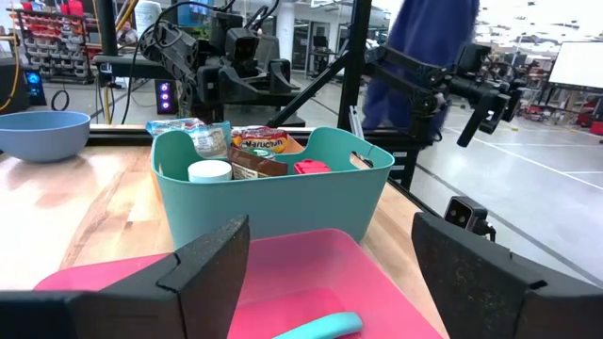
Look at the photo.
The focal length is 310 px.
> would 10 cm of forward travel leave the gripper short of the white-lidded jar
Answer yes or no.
Yes.
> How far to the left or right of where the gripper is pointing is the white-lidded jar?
Left by 10.9 cm.
